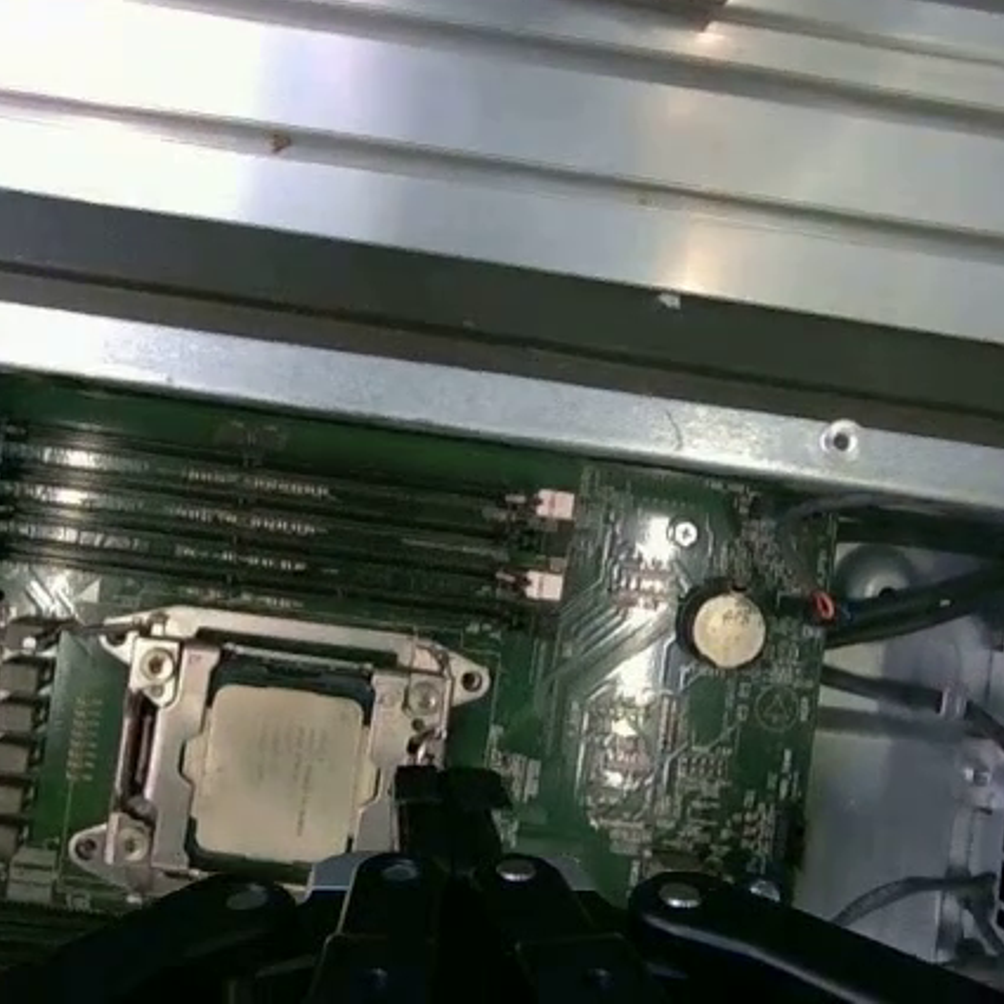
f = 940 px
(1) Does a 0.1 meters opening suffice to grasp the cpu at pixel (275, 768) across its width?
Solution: yes
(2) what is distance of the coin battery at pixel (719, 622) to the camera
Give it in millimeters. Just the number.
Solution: 253
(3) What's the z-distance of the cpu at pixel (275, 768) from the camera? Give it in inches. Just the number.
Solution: 10
